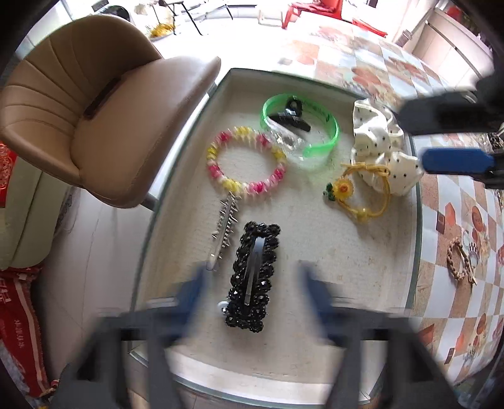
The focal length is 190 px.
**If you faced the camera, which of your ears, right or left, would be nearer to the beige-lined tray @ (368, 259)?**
Left.

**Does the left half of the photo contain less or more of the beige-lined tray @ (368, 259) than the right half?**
Less.

